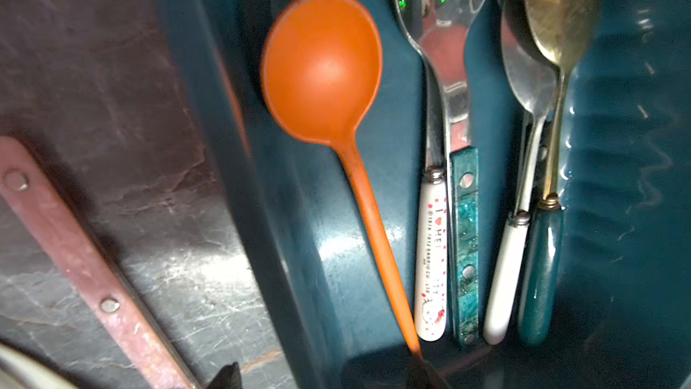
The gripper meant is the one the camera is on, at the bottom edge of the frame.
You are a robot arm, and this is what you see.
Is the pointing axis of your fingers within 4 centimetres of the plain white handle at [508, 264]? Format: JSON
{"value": false}
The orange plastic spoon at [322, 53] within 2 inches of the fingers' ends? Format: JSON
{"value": false}
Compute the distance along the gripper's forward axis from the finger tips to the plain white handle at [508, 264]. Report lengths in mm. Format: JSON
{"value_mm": 61}
